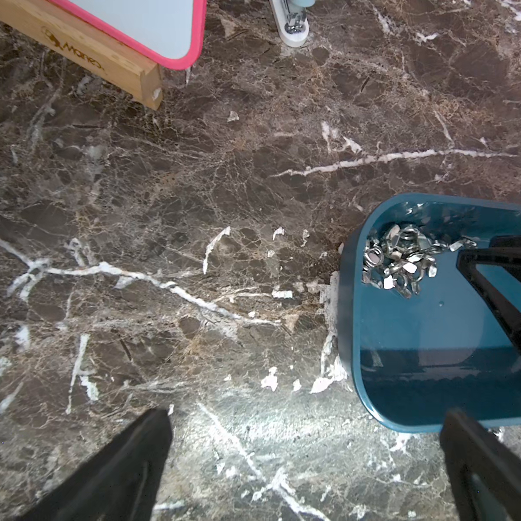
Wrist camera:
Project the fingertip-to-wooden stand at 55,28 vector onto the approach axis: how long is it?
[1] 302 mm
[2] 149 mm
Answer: 2
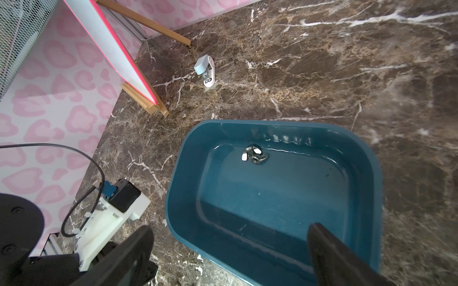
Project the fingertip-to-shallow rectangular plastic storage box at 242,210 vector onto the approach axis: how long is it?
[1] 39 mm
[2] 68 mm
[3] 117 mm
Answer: 3
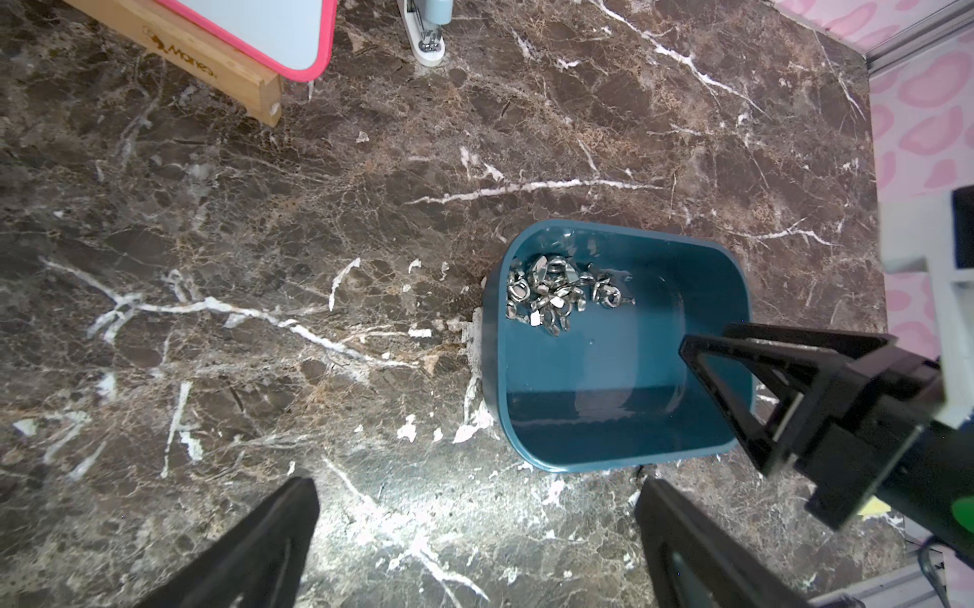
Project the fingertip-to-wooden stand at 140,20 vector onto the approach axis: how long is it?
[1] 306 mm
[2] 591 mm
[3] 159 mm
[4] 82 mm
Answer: 3
